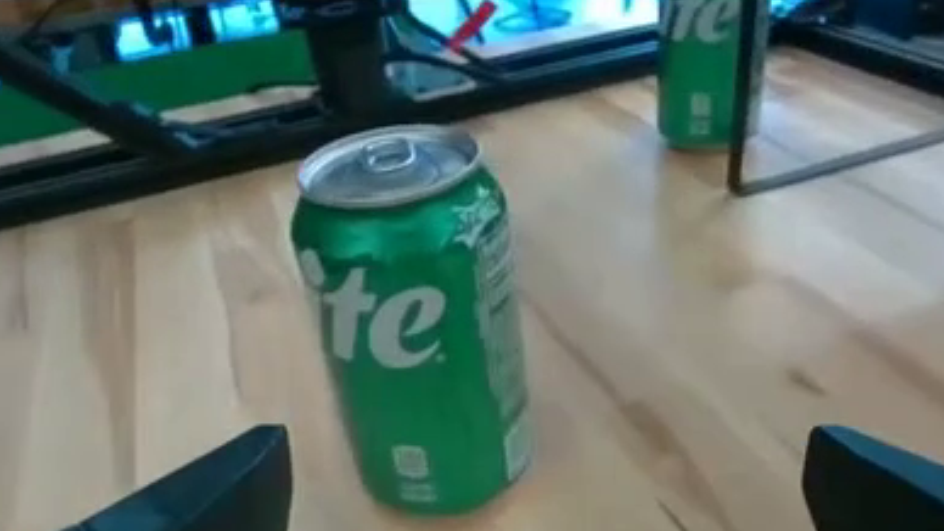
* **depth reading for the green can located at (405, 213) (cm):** 21.4
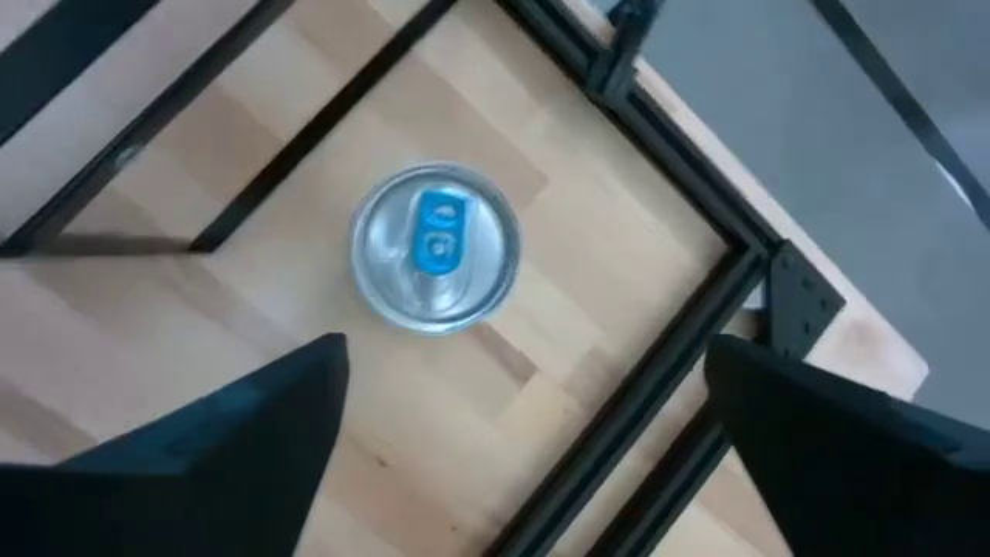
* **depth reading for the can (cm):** 15.2
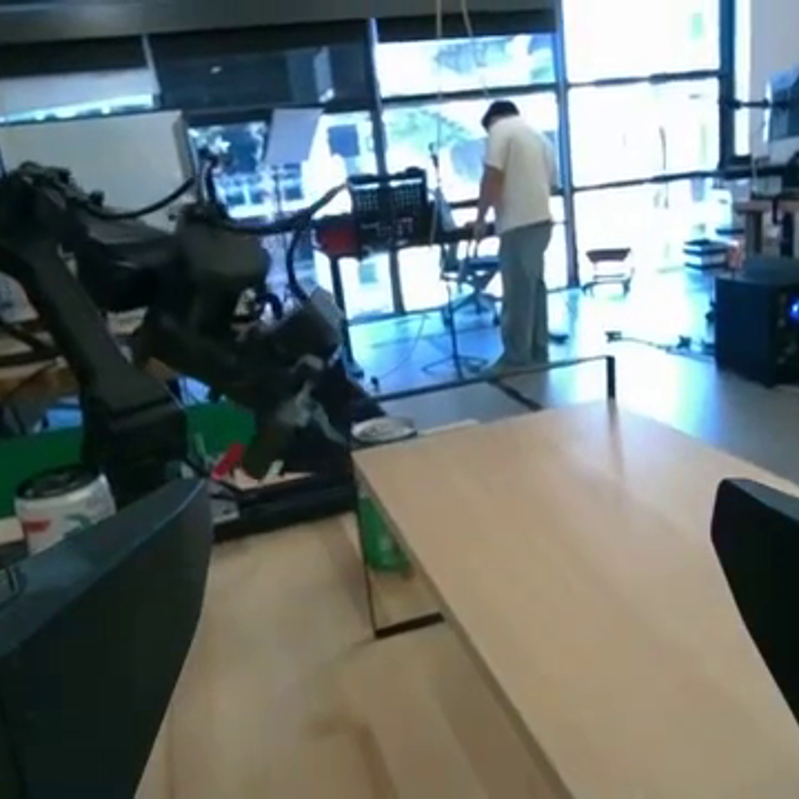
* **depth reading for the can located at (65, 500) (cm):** 45.5
